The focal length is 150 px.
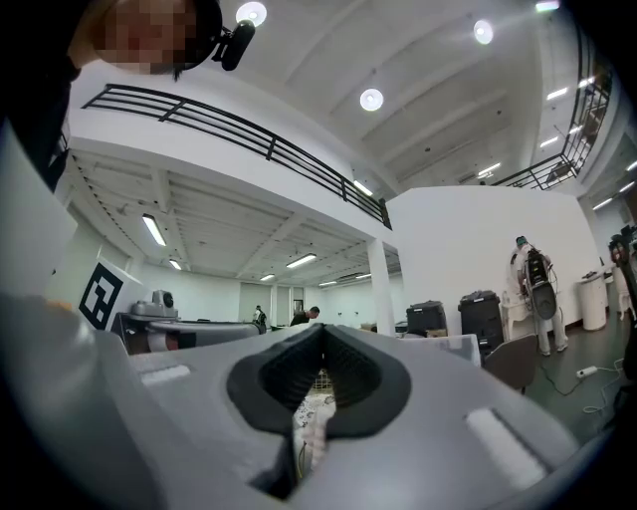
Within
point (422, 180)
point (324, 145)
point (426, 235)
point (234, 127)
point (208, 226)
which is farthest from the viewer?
point (422, 180)

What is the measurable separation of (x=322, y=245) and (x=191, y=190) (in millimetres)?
2730

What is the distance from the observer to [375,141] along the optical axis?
4524 millimetres

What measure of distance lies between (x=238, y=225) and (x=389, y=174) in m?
5.733

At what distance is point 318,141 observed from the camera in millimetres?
3180

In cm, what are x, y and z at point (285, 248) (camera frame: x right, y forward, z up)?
(-90.4, 352.8, 3.6)

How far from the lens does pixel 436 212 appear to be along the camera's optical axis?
8.749ft

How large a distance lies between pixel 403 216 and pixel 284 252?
3.083 m

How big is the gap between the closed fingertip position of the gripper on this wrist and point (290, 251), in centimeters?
371.7

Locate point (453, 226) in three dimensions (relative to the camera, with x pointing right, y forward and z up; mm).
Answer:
(2542, 2360, 455)

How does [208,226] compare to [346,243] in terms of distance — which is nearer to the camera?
[208,226]

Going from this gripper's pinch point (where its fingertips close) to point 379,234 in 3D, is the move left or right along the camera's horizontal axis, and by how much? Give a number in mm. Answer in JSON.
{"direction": "right", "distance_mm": 1144}

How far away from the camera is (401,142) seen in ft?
14.460

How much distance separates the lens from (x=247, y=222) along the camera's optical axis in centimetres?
241.0

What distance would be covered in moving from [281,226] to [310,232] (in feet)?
1.935

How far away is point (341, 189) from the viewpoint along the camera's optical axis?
280.6 centimetres

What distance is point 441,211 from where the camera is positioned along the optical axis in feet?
8.480

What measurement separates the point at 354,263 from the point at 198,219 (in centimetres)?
451.4

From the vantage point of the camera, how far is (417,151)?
459.7 centimetres

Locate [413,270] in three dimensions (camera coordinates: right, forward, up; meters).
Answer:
(1.901, 2.849, -0.429)

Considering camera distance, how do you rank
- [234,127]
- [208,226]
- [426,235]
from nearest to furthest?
[234,127] → [208,226] → [426,235]

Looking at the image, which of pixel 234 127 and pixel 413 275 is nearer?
pixel 234 127

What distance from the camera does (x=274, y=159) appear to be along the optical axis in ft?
6.132

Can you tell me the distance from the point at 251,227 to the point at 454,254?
3805mm

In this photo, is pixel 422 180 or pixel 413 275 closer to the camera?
pixel 413 275

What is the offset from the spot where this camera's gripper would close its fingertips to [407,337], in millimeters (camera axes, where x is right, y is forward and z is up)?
(1050, 1443, -1021)

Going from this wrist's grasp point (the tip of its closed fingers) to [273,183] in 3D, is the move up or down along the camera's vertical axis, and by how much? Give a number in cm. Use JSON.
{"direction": "up", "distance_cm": 80.5}
